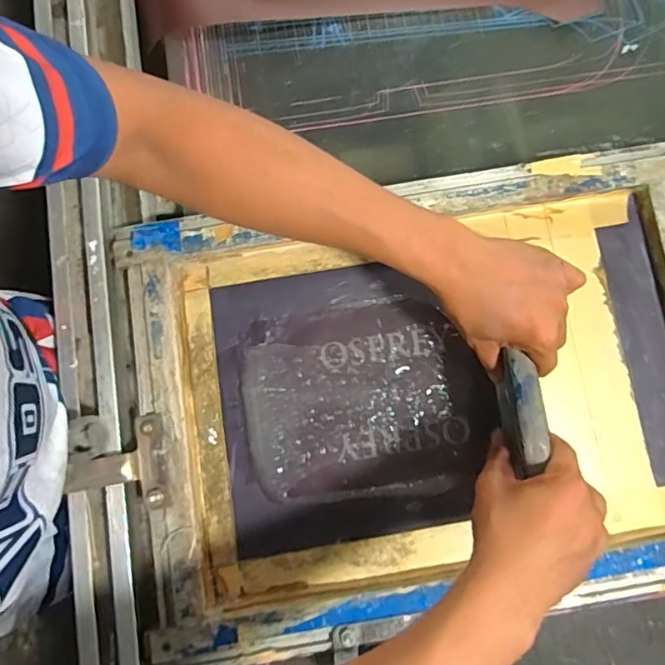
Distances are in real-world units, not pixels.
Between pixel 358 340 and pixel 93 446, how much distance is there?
251 millimetres

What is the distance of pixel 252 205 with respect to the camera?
32.8 cm

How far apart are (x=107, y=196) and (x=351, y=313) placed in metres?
0.270

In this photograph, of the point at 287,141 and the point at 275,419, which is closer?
the point at 287,141

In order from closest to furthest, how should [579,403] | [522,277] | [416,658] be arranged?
[416,658], [522,277], [579,403]

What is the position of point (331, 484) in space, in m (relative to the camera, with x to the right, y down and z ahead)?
(0.001, 0.137, 0.502)

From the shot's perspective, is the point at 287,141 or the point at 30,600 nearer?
the point at 287,141

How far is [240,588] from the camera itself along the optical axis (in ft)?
1.651

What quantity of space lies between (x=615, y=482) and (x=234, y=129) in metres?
0.448

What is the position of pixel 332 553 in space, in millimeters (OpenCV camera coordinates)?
(2, 197, 499)

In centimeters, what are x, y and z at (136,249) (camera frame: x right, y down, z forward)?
(-18.4, -8.1, 49.7)

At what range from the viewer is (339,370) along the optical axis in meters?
0.507

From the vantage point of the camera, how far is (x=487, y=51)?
521mm

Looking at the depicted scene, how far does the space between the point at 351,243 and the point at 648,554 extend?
0.381 metres

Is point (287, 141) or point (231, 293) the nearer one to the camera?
point (287, 141)

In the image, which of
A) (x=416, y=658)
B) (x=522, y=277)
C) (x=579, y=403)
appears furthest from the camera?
(x=579, y=403)

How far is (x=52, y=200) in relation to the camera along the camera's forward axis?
1.618 feet

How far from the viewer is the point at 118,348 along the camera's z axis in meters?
0.516

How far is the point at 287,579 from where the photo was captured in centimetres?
50.2

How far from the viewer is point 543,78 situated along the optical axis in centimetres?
52.0

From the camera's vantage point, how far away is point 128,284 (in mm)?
504

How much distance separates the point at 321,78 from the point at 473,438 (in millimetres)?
393

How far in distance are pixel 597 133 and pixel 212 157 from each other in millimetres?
416
